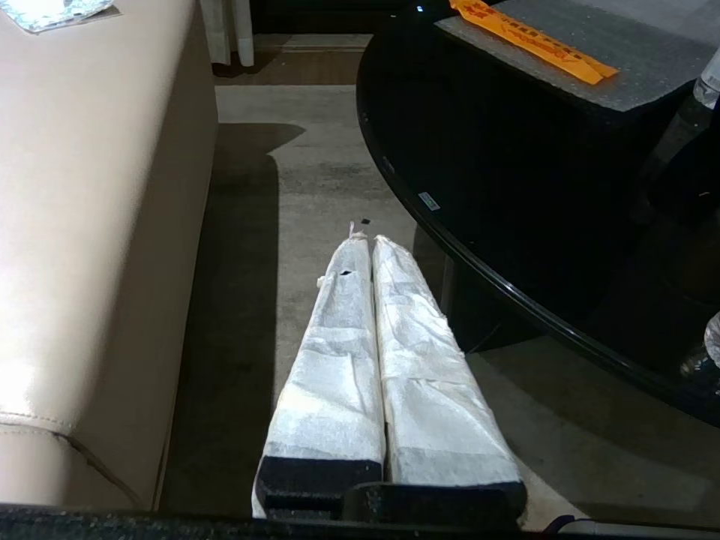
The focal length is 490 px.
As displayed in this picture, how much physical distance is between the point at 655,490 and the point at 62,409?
0.79 m

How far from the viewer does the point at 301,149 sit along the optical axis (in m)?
1.22

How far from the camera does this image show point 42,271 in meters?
0.38

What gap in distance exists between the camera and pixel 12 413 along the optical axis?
12.15 inches

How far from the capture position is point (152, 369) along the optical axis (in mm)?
494

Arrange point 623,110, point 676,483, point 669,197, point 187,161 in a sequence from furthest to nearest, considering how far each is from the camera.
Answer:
point 676,483
point 187,161
point 623,110
point 669,197

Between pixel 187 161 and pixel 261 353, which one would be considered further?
pixel 261 353

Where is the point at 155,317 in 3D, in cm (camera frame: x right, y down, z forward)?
(-21.9, 5.1, 50.2)

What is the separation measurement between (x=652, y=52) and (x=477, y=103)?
0.31 metres

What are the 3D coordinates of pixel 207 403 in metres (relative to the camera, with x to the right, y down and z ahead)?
(-0.247, 0.216, 0.760)

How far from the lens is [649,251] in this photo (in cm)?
44.5

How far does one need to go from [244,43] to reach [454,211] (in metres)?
1.26

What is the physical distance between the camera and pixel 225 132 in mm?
1255

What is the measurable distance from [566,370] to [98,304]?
2.466ft

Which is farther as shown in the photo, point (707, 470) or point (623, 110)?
point (707, 470)

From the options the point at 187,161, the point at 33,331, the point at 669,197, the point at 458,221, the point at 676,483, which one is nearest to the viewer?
the point at 33,331

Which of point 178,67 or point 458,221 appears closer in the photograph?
point 458,221

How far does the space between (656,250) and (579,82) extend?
0.28m

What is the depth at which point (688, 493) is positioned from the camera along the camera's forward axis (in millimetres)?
735

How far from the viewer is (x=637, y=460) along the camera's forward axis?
761 mm

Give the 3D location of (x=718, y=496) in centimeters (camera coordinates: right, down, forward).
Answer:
(51.6, 32.8, 73.8)

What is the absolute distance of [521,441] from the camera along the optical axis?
765 mm

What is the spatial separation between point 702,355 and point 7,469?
48.2 cm
